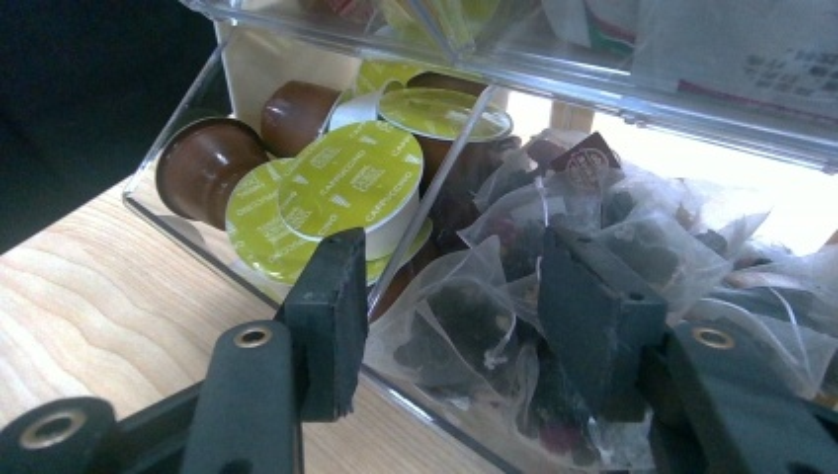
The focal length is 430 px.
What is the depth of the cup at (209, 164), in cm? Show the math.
Actual size ≈ 4.9 cm
Edges: (177, 214), (237, 121)
Size in pixels = sqrt((237 - 177)^2 + (214 - 121)^2) = 111 px
Distance from the camera = focal length * actual size / size in pixels = 430 * 4.9 / 111 = 19.0 cm
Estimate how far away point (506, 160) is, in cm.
15.3
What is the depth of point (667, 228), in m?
0.115
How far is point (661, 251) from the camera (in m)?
0.109
